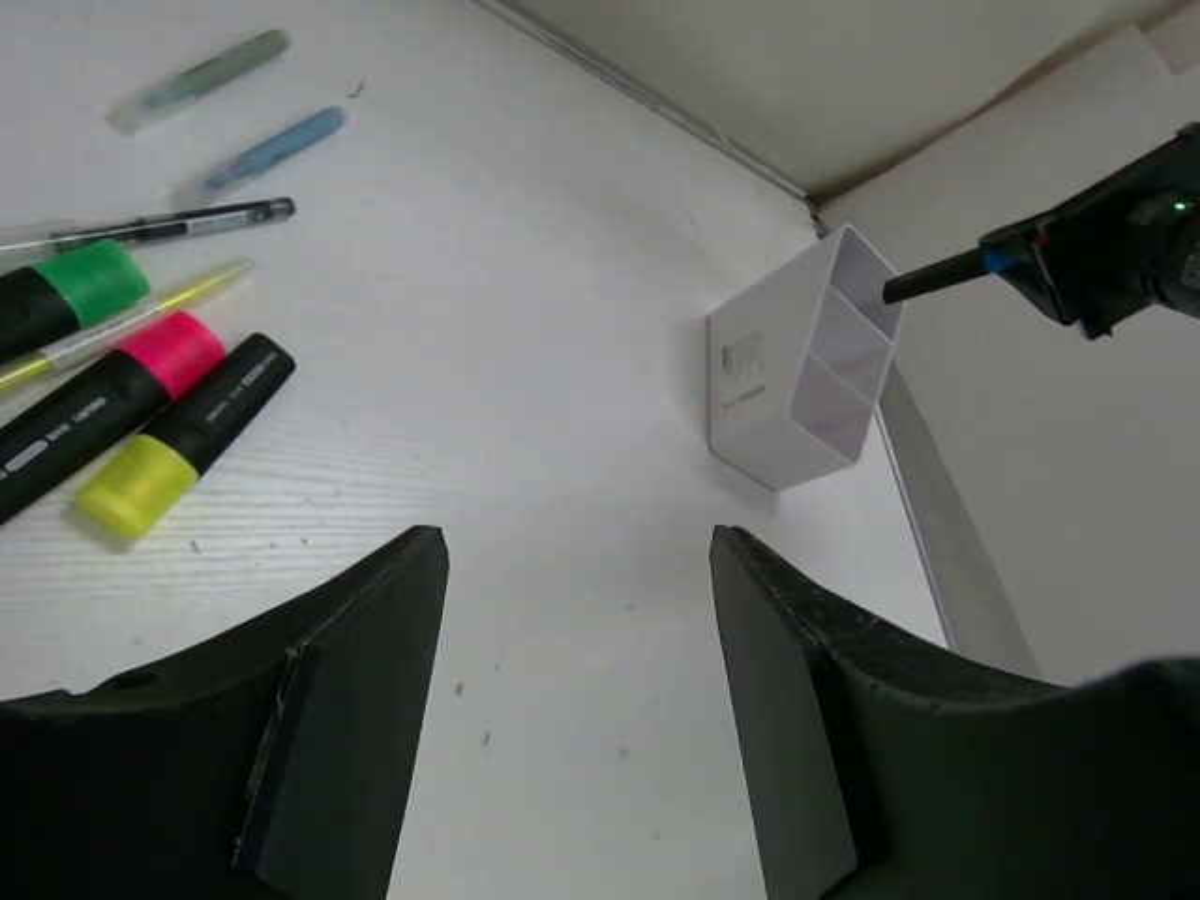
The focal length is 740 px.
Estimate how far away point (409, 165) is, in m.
0.44
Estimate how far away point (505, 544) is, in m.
0.39
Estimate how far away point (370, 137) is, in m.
0.42
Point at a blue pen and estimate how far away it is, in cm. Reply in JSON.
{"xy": [319, 126], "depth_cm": 39.1}
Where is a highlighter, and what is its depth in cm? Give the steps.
Position in the image: (177, 449)
Edge pixels: (102, 524), (278, 347)
Size in the image = √((278 - 102)² + (524 - 347)²) = 250 px
True size ≈ 10.2 cm
Depth = focal length · true size / size in the image = 740 · 10.2 / 250 = 30.2 cm
